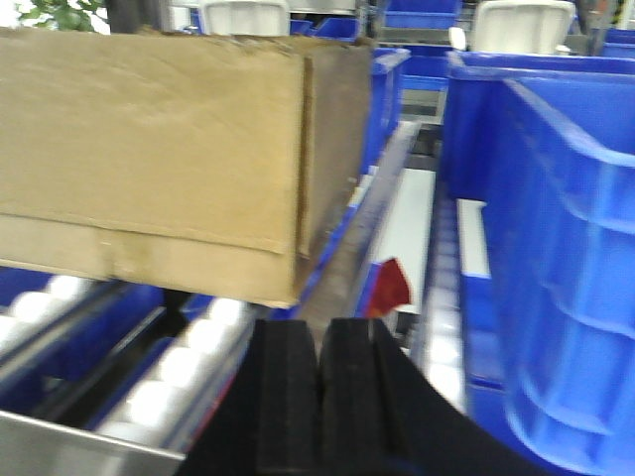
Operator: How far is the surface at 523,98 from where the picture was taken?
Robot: 39.5 cm
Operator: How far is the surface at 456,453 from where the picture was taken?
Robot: 7.0 cm
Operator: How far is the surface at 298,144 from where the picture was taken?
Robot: 33.4 cm
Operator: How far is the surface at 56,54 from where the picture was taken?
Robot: 33.9 cm
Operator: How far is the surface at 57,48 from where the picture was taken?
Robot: 33.8 cm
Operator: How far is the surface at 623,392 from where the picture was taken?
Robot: 23.6 cm
